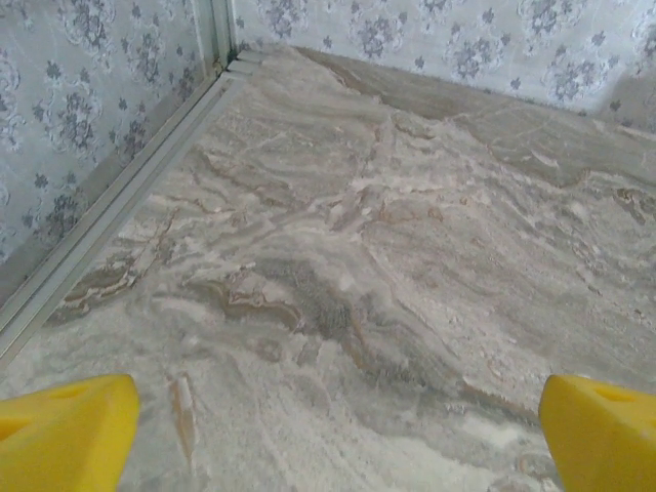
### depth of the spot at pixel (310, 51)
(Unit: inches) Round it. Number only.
20

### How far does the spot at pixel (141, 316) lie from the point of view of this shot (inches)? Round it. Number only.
11

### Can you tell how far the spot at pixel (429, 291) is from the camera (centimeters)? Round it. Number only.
30

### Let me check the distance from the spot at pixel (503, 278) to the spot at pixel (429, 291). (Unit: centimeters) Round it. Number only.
6

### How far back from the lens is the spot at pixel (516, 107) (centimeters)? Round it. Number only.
47

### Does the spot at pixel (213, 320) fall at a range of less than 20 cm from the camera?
No.

